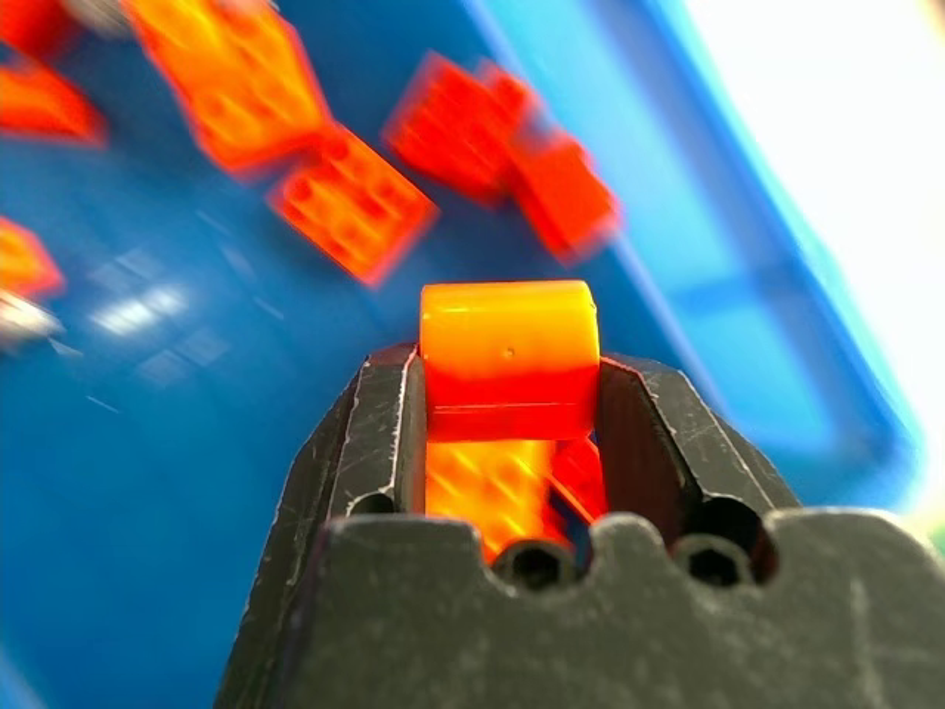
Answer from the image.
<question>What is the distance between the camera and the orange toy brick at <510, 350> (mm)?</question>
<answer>~101 mm</answer>
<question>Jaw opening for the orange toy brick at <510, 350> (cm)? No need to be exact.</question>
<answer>~3 cm</answer>
